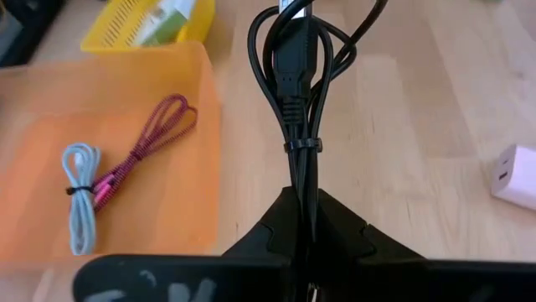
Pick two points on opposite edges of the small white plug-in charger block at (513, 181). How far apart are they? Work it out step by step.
Physical size: about 4.5 cm
Opposite edges: (513, 145), (513, 202)
Size in the image = 202 - 145 = 57 px
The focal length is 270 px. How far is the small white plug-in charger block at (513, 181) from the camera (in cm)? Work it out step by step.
Distance = focal length * physical size / size in the image = 270 * 4.5 / 57 = 21.3 cm
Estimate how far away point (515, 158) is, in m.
0.202
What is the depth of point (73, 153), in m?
0.259
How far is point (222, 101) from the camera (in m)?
0.295
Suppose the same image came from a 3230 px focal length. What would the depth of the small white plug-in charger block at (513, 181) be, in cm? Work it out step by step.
Distance = focal length * physical size / size in the image = 3230 * 4.5 / 57 = 255.0 cm
